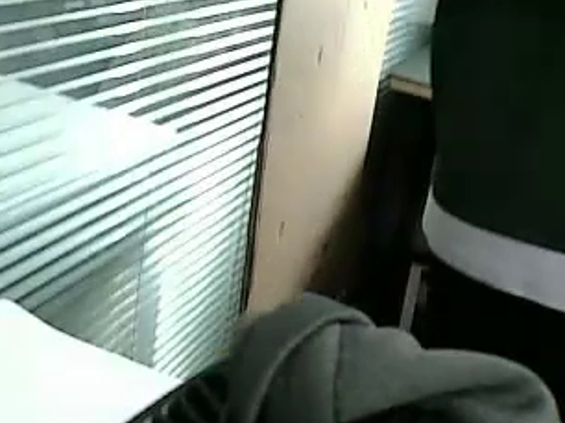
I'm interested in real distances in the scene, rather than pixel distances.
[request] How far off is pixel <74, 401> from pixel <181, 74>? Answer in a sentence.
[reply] My estimate is 0.583m.
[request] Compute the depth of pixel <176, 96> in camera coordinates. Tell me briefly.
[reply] Estimated at 1.134m.
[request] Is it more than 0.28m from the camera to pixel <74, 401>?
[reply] Yes
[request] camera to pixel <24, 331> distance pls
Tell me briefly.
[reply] Approximately 0.736m.
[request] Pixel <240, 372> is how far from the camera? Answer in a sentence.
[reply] The depth is 0.119m.
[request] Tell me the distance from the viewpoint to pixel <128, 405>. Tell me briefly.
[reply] Roughly 0.665m from the viewpoint.
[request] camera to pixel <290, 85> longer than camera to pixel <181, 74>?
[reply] Yes
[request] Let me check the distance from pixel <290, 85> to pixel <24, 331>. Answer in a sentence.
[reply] I'd say 0.842m.
